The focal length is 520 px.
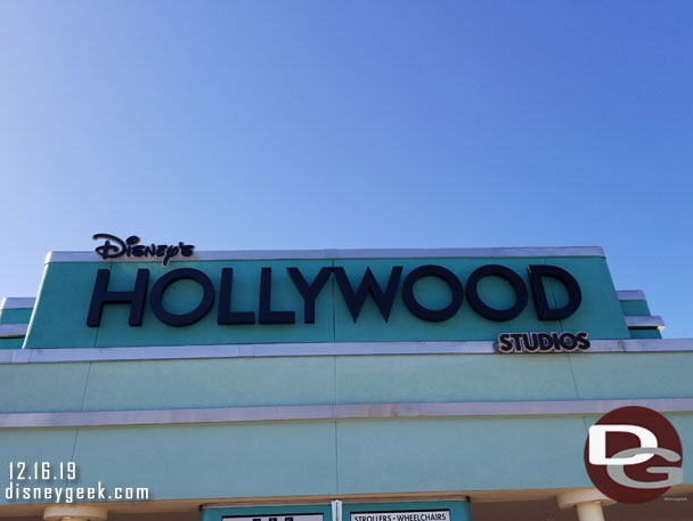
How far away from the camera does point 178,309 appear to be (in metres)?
12.7

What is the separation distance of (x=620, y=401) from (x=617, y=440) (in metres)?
0.86

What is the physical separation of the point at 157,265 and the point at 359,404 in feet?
20.3

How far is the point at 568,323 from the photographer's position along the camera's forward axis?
1290 cm

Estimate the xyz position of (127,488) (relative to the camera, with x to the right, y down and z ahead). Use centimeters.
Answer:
(-449, 467, 1067)

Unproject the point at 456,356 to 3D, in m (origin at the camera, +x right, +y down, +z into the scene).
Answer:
(2.57, 2.25, 12.22)

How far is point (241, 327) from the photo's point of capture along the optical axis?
12497 millimetres

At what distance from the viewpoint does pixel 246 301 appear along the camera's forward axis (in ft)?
42.3

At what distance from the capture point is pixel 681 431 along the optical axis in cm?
1150

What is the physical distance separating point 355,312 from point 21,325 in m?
8.22

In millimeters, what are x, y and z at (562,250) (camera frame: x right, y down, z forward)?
(5731, -268, 13861)

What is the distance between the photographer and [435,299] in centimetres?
1316

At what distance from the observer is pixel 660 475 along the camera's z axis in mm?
11205

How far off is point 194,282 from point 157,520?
19.2ft

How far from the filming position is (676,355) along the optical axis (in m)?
12.4

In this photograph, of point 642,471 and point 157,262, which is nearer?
point 642,471

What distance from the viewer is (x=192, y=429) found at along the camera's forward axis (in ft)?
36.9

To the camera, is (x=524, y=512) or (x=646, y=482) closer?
(x=646, y=482)

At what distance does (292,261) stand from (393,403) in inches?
171

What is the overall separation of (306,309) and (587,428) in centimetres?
685
